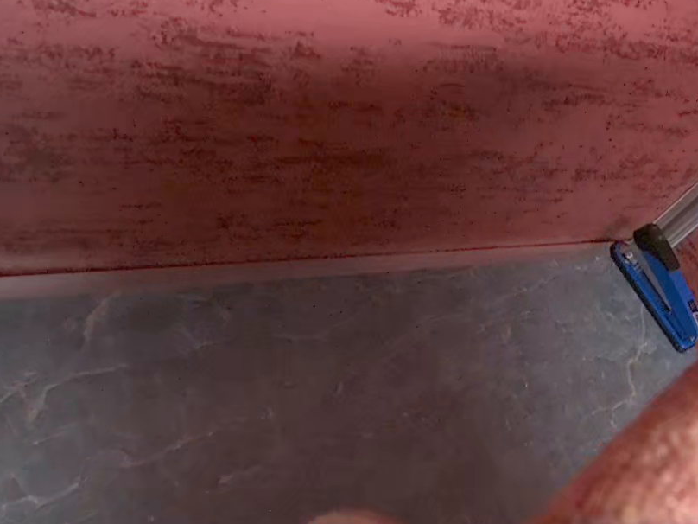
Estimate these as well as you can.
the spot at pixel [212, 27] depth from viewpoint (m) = 0.364
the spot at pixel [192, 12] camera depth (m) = 0.353
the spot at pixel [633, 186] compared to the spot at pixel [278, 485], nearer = spot at pixel [278, 485]
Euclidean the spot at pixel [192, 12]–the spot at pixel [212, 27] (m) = 0.014
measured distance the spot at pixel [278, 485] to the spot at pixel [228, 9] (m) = 0.313
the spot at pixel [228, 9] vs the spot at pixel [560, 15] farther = spot at pixel [560, 15]
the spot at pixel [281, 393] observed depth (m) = 0.493
